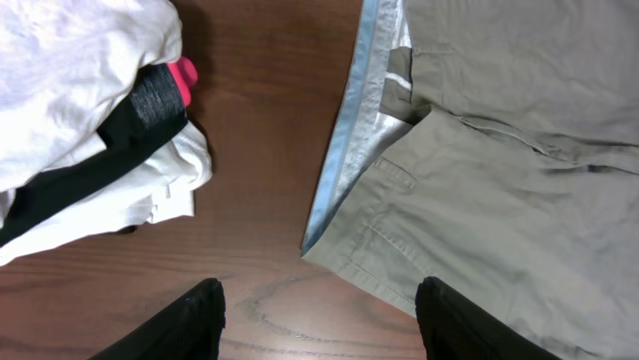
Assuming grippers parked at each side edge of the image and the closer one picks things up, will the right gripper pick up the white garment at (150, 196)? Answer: no
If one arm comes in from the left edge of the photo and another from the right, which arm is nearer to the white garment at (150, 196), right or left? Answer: left
